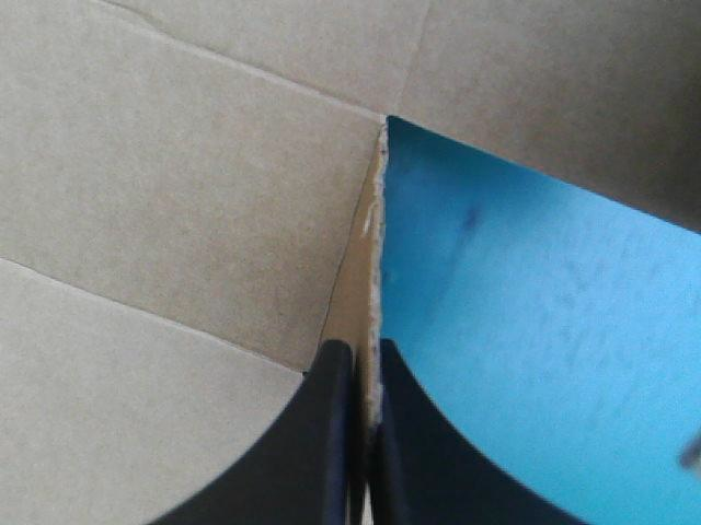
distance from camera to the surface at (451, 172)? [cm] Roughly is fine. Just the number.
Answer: 20
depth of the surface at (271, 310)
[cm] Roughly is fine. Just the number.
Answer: 21
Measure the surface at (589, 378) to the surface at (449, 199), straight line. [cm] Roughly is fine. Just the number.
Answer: 9
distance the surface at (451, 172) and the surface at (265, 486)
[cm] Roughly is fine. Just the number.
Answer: 15
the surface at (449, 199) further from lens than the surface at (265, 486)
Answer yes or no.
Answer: Yes
